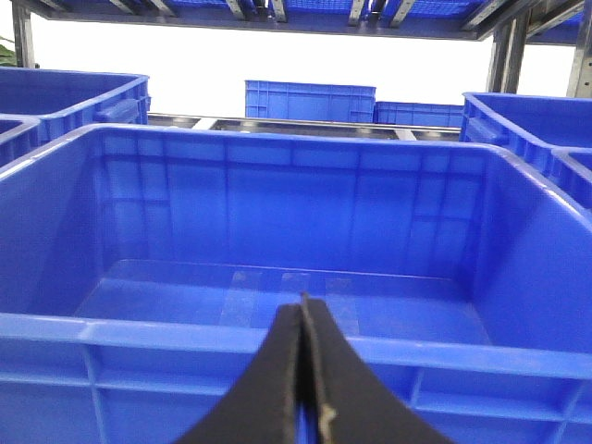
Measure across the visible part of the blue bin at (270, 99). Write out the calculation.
Actual size ≈ 41.4 cm
Edges: (246, 98), (373, 105)
Apparent size = √((373 − 246)² + (105 − 98)²) = 127 px
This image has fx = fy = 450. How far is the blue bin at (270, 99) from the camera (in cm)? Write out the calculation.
Distance = focal length × actual size / apparent size = 450 × 41.4 / 127 = 146.7 cm
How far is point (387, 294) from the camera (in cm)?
49.3
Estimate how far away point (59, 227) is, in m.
0.412
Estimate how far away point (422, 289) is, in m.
0.504
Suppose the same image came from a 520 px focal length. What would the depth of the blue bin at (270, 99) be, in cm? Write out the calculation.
Distance = focal length × actual size / apparent size = 520 × 41.4 / 127 = 169.5 cm
